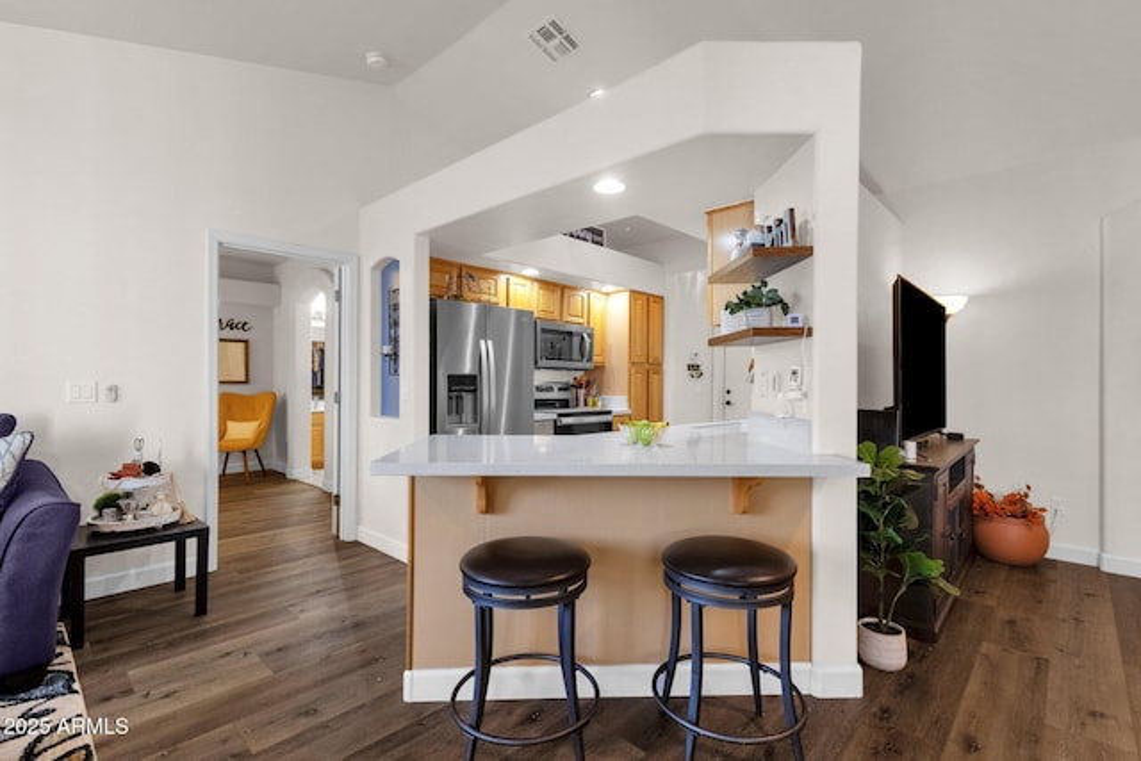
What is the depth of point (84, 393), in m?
2.895
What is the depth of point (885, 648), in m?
2.201
